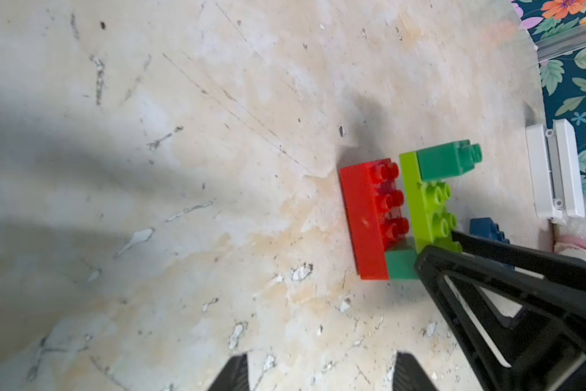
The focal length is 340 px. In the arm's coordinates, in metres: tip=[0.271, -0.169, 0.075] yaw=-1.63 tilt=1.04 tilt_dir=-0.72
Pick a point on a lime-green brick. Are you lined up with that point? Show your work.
Lime-green brick: pixel (431, 209)
Spot straight below the gripper: (214, 344)
Gap right in the image ≈ 0.085 m
Gap up in the image ≈ 0.055 m
Image right, in the arm's axes = (cos(yaw), sin(yaw)) = (cos(-1.63), sin(-1.63)) = (-0.059, -0.998)
Image up, in the arm's axes = (-sin(yaw), cos(yaw)) = (0.998, -0.059)
Move = gap right × image right + gap up × image up = 0.085 × (-0.059, -0.998) + 0.055 × (0.998, -0.059) = (0.050, -0.088) m
Goal = tip + move = (0.271, -0.169) + (0.050, -0.088) = (0.321, -0.257) m
Length of the move = √(0.050² + (-0.088)²) = 0.101 m
Lined up (within 0.02 m)? 0.101 ≥ 0.02, so no
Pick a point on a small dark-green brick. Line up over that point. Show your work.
Small dark-green brick: pixel (399, 265)
Spot straight below the gripper: (214, 344)
Gap right in the image ≈ 0.091 m
Gap up in the image ≈ 0.030 m
Image right, in the arm's axes = (cos(yaw), sin(yaw)) = (cos(-1.63), sin(-1.63)) = (-0.059, -0.998)
Image up, in the arm's axes = (-sin(yaw), cos(yaw)) = (0.998, -0.059)
Move = gap right × image right + gap up × image up = 0.091 × (-0.059, -0.998) + 0.030 × (0.998, -0.059) = (0.025, -0.093) m
Goal = tip + move = (0.271, -0.169) + (0.025, -0.093) = (0.296, -0.262) m
Length of the move = √(0.025² + (-0.093)²) = 0.096 m
Lined up already (within 0.02 m)? 0.096 ≥ 0.02, so no
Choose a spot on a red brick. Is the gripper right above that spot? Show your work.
Red brick: pixel (369, 220)
Spot straight below the gripper: (214, 344)
Gap right in the image ≈ 0.082 m
Gap up in the image ≈ 0.054 m
Image right, in the arm's axes = (cos(yaw), sin(yaw)) = (cos(-1.63), sin(-1.63)) = (-0.059, -0.998)
Image up, in the arm's axes = (-sin(yaw), cos(yaw)) = (0.998, -0.059)
Move = gap right × image right + gap up × image up = 0.082 × (-0.059, -0.998) + 0.054 × (0.998, -0.059) = (0.049, -0.085) m
Goal = tip + move = (0.271, -0.169) + (0.049, -0.085) = (0.320, -0.254) m
Length of the move = √(0.049² + (-0.085)²) = 0.098 m
Lined up (within 0.02 m)? 0.098 ≥ 0.02, so no
